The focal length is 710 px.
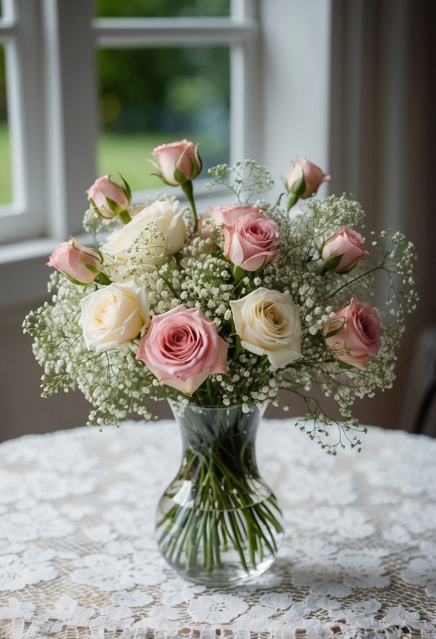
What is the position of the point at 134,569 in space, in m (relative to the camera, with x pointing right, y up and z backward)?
(-0.12, -0.35, -1.00)

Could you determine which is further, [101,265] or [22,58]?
[22,58]

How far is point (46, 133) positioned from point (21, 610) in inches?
50.2

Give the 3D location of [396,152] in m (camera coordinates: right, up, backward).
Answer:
(0.59, 0.55, -2.35)

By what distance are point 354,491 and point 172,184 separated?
24.5 inches

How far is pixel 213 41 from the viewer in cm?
222

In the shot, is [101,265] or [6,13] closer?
[101,265]

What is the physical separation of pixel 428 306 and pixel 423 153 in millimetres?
551

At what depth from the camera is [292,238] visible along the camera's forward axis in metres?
0.90

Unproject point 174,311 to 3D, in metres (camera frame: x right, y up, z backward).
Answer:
(-0.05, 0.01, -0.78)

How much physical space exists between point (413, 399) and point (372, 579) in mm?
1371

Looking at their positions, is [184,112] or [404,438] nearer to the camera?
[404,438]

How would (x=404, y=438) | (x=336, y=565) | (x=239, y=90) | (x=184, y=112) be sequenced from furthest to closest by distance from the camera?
(x=184, y=112) → (x=239, y=90) → (x=404, y=438) → (x=336, y=565)

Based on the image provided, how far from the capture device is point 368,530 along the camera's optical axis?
1103 mm

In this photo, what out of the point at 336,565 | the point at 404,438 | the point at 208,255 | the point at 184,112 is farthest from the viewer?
the point at 184,112

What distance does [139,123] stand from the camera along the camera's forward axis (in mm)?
12469

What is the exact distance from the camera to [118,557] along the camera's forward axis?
1031 millimetres

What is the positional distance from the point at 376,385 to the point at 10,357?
1114mm

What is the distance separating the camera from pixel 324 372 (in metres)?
0.90

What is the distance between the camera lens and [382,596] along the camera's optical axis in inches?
36.9

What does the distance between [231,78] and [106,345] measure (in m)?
1.80

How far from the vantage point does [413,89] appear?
7.77ft

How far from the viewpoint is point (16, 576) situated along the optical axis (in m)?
0.97
